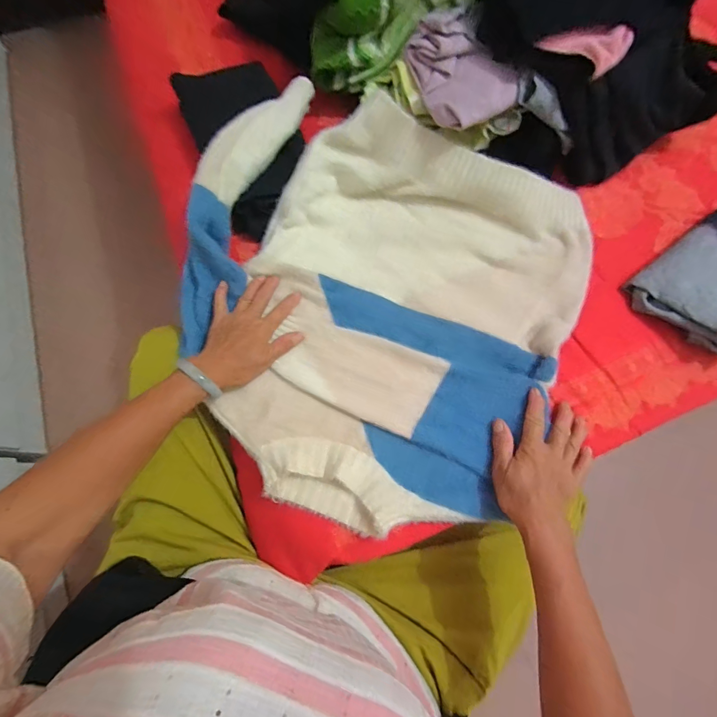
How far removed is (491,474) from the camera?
0.422 metres

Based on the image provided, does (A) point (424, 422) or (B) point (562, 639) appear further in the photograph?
(A) point (424, 422)

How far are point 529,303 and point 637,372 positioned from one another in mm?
169

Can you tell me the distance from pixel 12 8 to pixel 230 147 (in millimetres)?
1349

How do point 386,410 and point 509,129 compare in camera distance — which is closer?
point 386,410

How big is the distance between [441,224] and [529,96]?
18.3 cm

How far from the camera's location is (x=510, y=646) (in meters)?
0.437

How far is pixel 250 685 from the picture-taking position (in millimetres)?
198

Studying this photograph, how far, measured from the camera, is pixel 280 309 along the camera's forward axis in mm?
486

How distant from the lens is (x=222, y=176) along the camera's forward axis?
1.536 ft

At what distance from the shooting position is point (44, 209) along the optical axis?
1.095m

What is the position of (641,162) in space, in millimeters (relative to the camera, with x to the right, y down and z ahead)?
(478, -331, 607)

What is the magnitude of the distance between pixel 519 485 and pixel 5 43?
1852mm

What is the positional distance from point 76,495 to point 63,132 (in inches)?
56.94

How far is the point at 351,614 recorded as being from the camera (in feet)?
1.286

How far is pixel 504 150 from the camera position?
566 mm

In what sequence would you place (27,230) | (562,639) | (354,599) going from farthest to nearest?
(27,230)
(354,599)
(562,639)

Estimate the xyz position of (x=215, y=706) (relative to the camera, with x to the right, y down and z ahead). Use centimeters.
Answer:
(-7.4, 17.9, 18.5)

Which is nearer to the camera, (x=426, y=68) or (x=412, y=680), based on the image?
(x=412, y=680)

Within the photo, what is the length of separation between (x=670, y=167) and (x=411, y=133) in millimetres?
468

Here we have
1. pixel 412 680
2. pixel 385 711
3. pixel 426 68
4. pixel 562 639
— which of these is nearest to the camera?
pixel 385 711

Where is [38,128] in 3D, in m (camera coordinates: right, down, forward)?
(-1.023, -0.734, 1.148)

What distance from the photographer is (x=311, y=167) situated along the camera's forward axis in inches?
19.46
